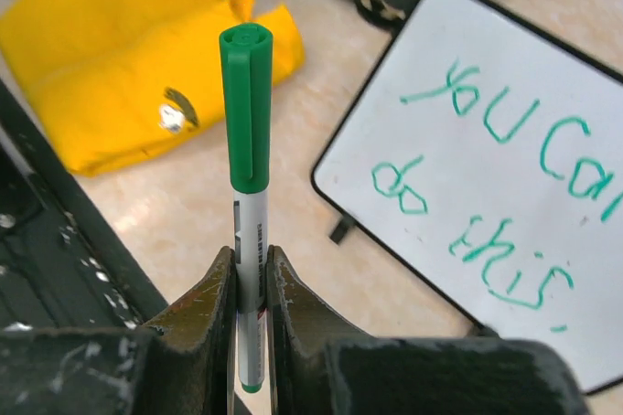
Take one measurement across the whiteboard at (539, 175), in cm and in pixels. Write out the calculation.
Real size ≈ 20.8 cm
Opposite edges: (455, 304), (607, 73)
Size in pixels = sqrt((607 - 455)^2 + (304 - 73)^2) = 277 px
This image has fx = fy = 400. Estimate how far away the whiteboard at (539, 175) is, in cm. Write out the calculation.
Depth = focal length * real size / size in pixels = 400 * 20.8 / 277 = 30.0 cm
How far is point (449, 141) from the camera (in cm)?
31.2
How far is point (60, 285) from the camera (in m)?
0.382
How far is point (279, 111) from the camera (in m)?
0.460
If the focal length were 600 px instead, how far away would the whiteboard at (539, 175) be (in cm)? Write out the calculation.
Depth = focal length * real size / size in pixels = 600 * 20.8 / 277 = 45.1 cm
